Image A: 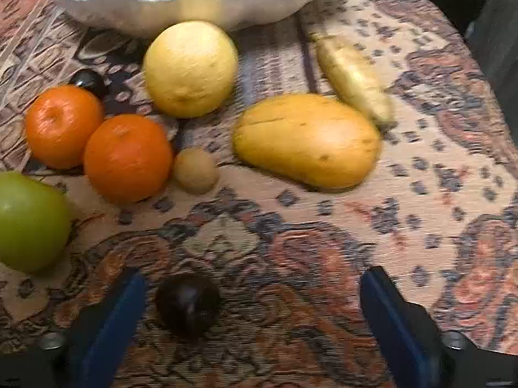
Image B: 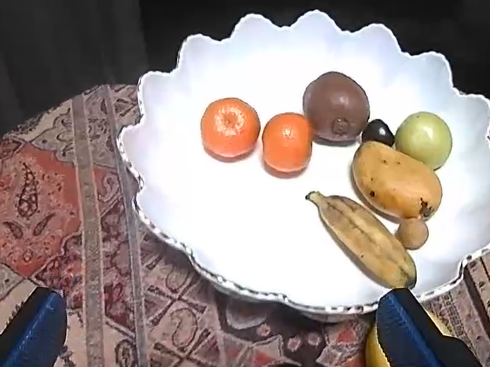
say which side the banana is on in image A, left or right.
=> right
